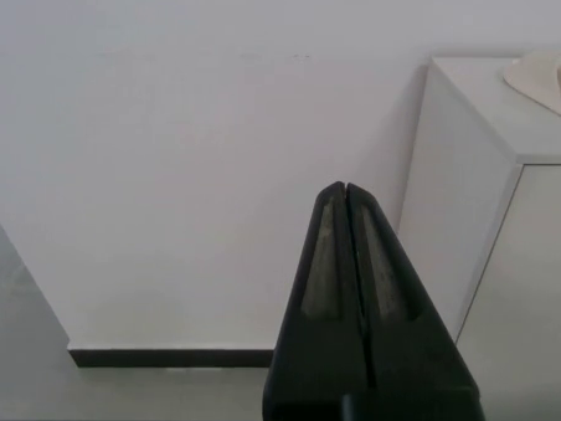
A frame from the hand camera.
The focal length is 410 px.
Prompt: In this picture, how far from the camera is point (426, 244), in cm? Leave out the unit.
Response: 52.3

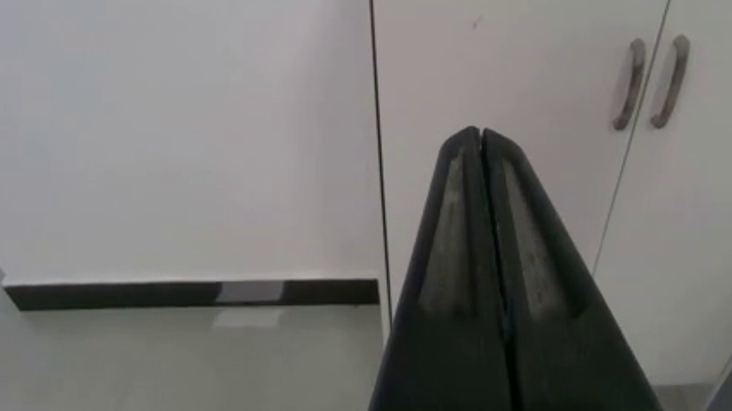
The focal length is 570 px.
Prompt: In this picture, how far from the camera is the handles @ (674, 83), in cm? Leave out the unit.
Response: 44.4

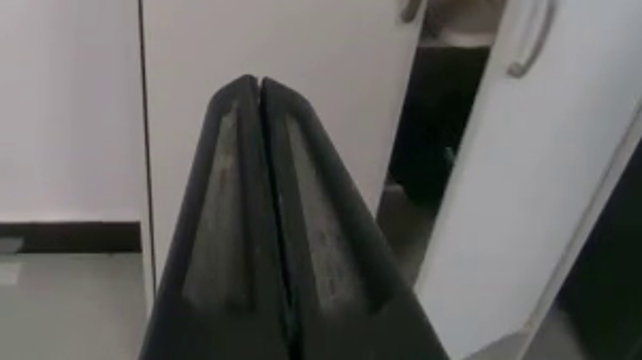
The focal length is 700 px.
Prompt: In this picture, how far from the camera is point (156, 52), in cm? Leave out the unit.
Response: 54.6

